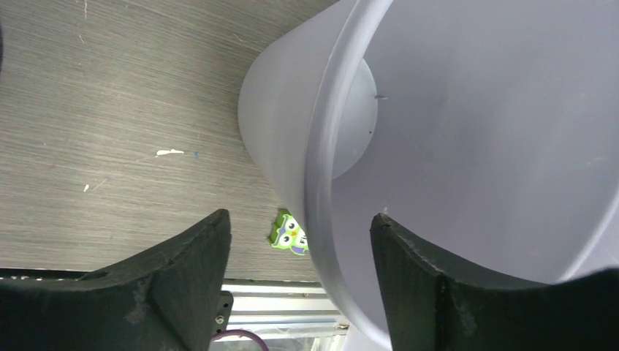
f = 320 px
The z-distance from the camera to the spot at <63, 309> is 47 mm.
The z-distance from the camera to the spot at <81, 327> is 52 mm.
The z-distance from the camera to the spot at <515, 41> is 261 mm.
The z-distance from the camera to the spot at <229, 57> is 346 mm.
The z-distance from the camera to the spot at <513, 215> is 273 mm.
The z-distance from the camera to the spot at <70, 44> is 287 mm.
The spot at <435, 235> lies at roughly 315 mm from the camera.
